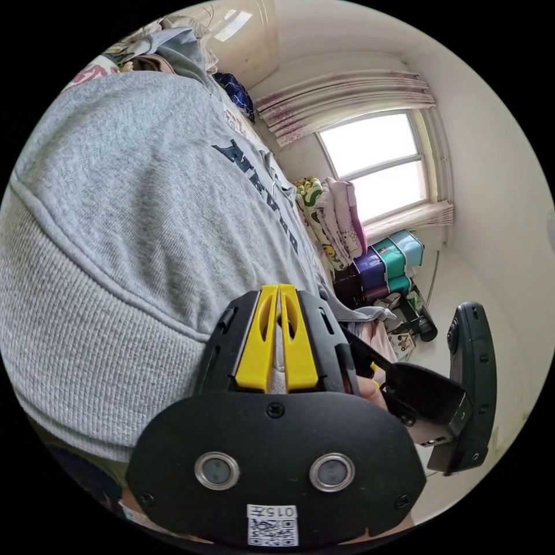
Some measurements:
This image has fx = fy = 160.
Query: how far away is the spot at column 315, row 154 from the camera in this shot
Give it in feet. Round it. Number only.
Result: 6
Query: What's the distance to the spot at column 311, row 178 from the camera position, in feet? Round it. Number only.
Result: 6
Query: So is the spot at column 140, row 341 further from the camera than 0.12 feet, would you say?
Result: yep
